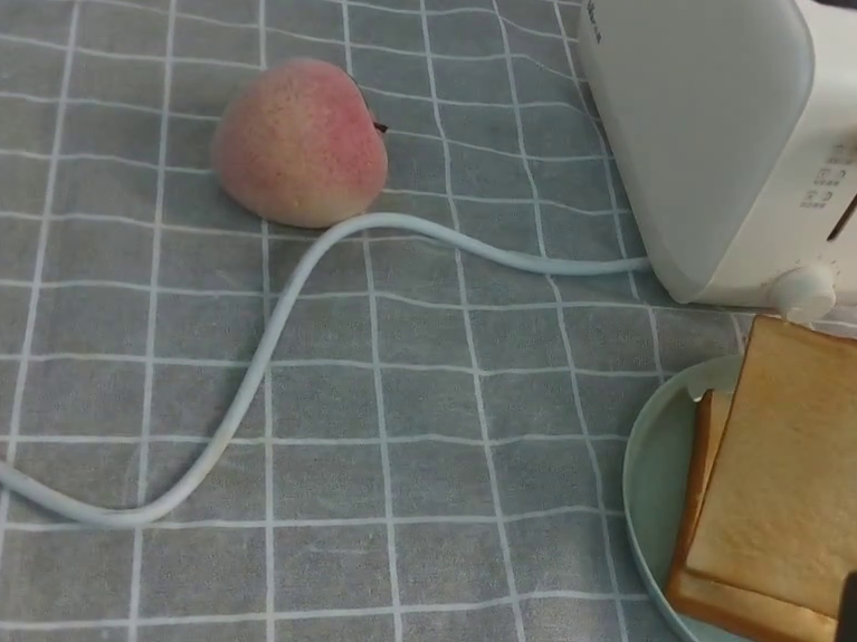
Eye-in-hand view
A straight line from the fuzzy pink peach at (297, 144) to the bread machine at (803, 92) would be 8.3 in long.
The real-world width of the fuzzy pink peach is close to 2.9 in.
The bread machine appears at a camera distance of 15.8 in.
